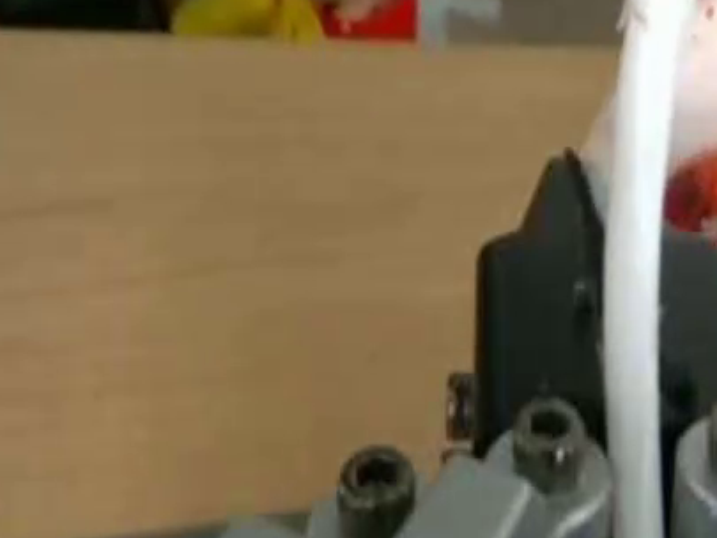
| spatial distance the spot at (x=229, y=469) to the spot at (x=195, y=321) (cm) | 7.4 |
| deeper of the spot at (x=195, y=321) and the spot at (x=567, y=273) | spot at (x=195, y=321) |
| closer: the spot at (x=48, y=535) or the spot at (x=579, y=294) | spot at (x=579, y=294) |
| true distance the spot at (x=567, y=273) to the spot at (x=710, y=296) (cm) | 2.0 |
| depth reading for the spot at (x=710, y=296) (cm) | 11.5 |
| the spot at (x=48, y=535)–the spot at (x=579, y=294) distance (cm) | 37.7 |
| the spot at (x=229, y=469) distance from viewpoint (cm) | 46.4 |
